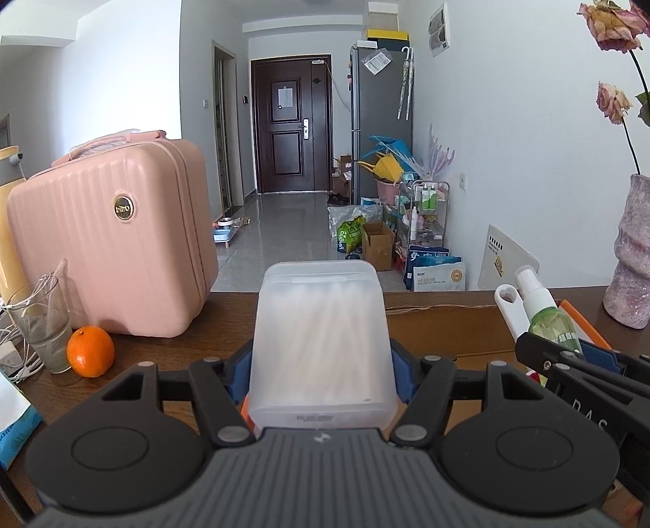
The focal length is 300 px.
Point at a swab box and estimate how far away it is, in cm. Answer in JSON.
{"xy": [320, 336], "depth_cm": 12.0}
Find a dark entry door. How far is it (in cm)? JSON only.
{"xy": [290, 126], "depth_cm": 413.2}
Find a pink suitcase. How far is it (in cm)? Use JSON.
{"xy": [109, 239], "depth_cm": 26.9}
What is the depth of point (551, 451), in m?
0.042
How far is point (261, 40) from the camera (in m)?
3.472
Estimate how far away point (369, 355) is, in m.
0.114
